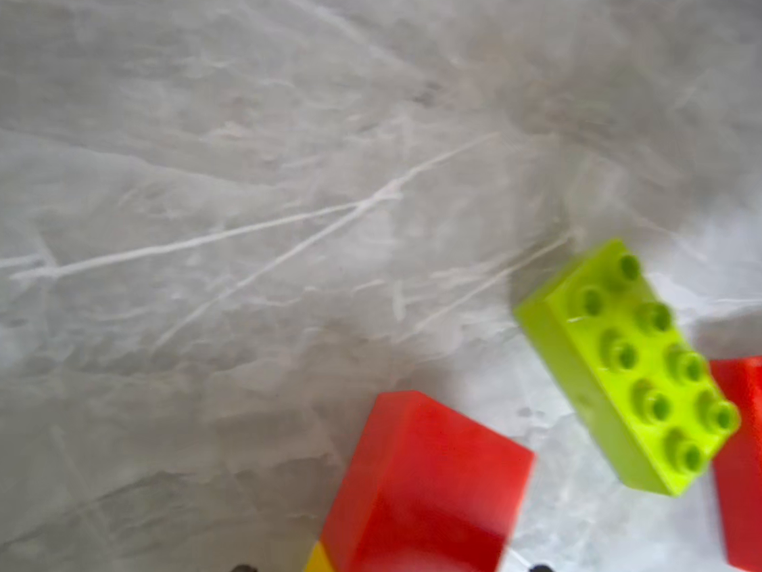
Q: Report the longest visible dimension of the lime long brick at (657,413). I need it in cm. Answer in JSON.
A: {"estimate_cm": 6.4}
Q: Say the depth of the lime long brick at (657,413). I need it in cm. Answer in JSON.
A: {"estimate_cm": 12.6}
